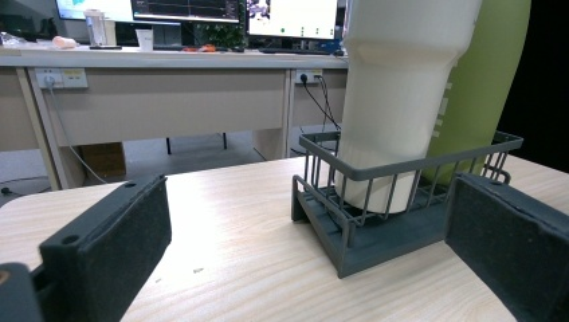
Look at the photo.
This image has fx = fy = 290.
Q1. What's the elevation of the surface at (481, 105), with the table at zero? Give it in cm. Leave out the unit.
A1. 14.1

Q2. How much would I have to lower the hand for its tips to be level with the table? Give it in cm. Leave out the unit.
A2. 14.2

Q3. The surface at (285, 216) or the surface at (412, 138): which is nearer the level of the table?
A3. surface at (285, 216)

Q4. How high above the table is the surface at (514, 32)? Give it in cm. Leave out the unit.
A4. 20.7

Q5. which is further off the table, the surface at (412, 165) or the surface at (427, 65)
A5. surface at (427, 65)

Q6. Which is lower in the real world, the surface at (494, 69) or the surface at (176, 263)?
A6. surface at (176, 263)

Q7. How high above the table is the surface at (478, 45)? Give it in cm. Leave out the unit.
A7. 19.5

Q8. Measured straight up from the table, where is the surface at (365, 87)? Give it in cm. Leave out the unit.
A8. 15.8

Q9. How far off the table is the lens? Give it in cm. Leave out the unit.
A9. 19.3

